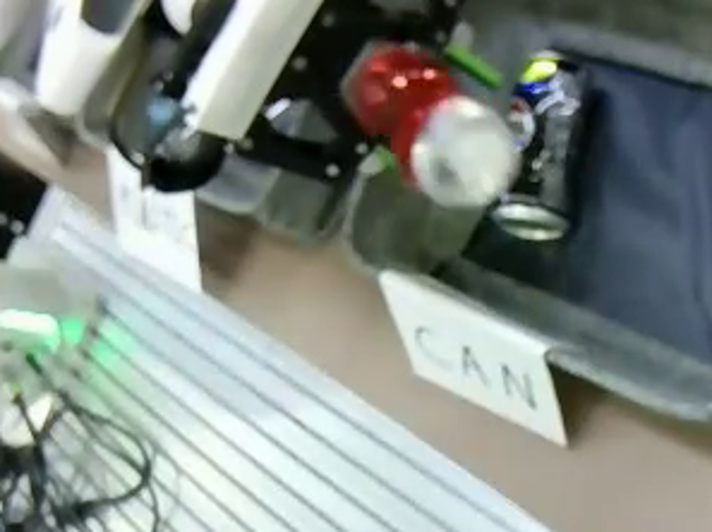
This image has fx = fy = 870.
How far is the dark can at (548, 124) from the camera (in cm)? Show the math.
Physical size ≈ 12.4 cm
Endpoints: (528, 240), (560, 56)
Size in pixels = √((560 - 528)² + (240 - 56)²) = 187 px
Depth = focal length × physical size / size in pixels = 870 × 12.4 / 187 = 57.7 cm
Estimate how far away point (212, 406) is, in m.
0.91
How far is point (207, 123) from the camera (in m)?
0.32
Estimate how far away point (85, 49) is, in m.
0.32
